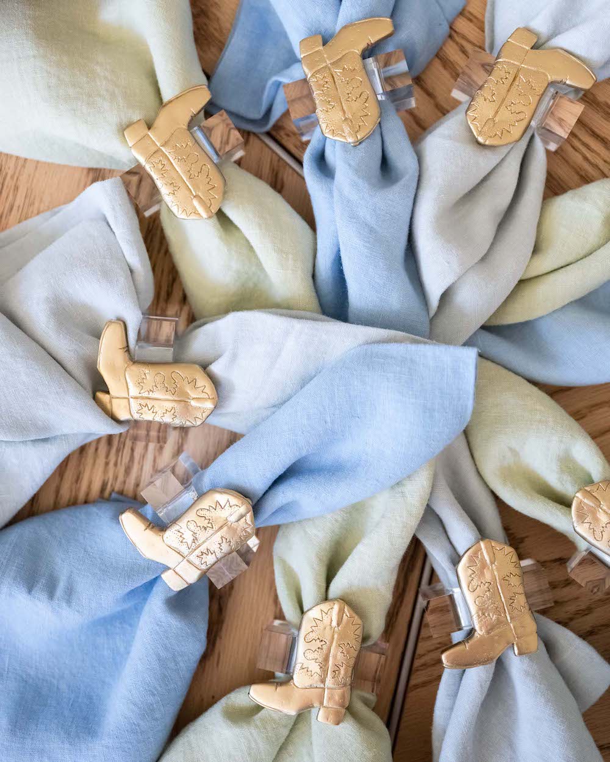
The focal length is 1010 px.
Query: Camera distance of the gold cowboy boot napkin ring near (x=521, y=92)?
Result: around 0.404 m
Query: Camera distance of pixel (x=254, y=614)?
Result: around 0.420 m
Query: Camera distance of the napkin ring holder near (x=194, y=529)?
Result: around 0.386 m
